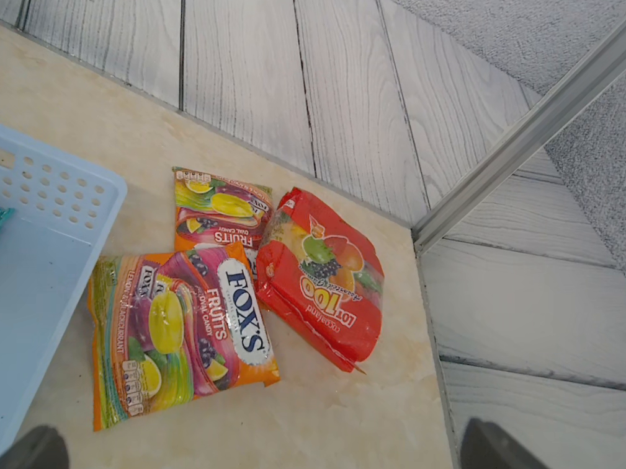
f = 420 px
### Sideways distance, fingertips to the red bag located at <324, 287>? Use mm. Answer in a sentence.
Laterally, the red bag located at <324, 287> lies away from the gripper tips by 54 mm right.

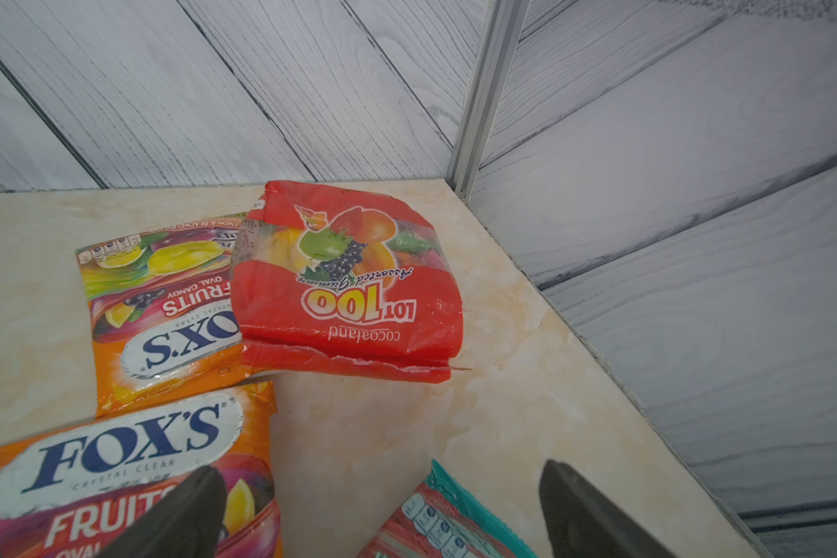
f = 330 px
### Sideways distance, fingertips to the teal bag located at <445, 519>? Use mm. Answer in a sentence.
Laterally, the teal bag located at <445, 519> lies away from the gripper tips by 29 mm right.

